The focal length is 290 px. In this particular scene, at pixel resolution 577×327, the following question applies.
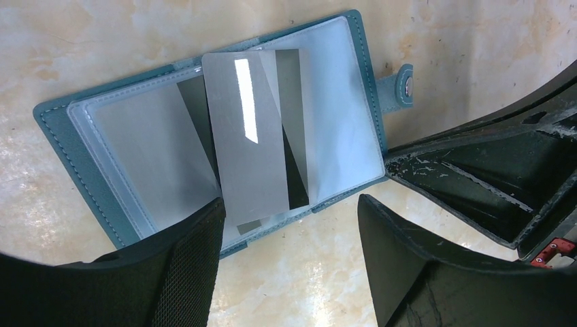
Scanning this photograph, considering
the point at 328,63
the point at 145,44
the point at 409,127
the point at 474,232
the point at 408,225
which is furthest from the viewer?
the point at 474,232

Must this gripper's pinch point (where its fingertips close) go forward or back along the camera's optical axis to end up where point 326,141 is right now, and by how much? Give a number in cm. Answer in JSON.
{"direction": "forward", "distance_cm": 2.0}

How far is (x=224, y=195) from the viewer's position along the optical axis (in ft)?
0.502

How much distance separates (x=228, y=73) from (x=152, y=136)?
1.85 inches

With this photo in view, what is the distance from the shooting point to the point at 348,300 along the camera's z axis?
21.4 cm

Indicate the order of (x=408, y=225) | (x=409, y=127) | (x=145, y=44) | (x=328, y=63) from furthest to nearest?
(x=409, y=127), (x=328, y=63), (x=145, y=44), (x=408, y=225)

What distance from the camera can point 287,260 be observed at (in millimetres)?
186

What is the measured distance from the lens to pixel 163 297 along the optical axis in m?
0.076

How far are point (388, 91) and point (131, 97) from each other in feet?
0.443

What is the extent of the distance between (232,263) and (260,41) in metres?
0.123

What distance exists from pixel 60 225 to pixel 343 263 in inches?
6.43

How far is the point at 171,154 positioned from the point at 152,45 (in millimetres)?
50

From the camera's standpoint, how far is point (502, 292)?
0.048 meters

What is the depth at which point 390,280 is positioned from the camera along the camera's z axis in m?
0.099

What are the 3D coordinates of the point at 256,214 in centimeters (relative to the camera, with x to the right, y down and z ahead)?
(-2.0, 2.8, 16.2)

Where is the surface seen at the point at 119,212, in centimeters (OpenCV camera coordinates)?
(-8.4, 2.4, 14.2)

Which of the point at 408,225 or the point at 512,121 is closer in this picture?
the point at 408,225

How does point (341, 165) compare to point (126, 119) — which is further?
point (341, 165)

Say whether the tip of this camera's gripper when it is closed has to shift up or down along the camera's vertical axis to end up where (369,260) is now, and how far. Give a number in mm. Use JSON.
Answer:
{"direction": "down", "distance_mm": 22}

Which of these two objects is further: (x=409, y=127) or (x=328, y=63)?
(x=409, y=127)

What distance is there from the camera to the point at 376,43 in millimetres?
171

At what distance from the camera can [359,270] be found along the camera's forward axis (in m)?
0.211

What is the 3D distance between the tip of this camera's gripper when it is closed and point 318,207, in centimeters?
3.8

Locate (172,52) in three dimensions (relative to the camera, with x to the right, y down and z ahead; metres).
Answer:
(-0.055, -0.051, 0.134)

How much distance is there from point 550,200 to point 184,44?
0.596ft

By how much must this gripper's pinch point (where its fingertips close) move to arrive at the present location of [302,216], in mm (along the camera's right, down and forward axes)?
(6, 14, 32)

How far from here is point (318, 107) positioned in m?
0.161
